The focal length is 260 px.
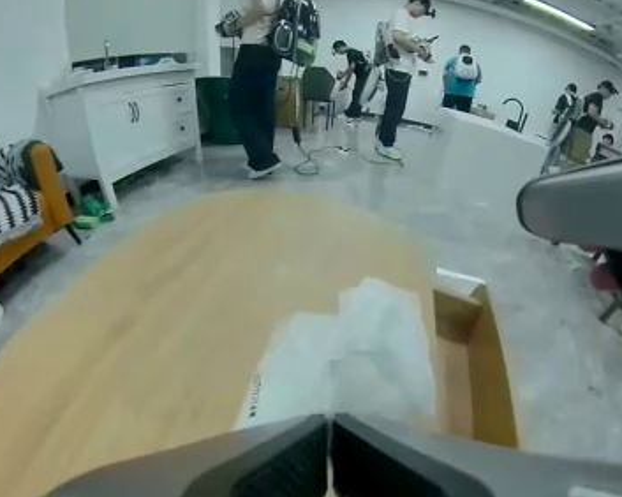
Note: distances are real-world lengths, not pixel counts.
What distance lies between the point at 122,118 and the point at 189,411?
5.972 feet

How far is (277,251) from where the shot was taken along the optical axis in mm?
401

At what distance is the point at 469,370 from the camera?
1.177 ft

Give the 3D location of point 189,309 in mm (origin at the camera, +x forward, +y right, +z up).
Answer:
(299, -147, -71)

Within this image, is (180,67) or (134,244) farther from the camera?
(180,67)

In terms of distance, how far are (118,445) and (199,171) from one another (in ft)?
6.838

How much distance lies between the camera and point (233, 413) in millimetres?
206

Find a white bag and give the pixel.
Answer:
[342,351]

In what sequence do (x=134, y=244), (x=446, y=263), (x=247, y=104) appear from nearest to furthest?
(x=134, y=244), (x=446, y=263), (x=247, y=104)

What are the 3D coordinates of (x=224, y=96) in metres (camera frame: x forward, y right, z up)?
(2.297, -0.800, 1.429)

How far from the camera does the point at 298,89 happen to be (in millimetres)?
3204

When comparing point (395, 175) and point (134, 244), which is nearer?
point (134, 244)

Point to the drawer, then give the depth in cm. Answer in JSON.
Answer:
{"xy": [474, 360], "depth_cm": 35.7}

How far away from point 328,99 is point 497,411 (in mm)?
3635

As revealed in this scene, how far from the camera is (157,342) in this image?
0.846 ft

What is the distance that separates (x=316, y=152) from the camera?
251.4 centimetres

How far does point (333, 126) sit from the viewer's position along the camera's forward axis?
3800 mm

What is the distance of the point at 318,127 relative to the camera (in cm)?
360.1

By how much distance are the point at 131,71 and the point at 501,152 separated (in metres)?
2.459
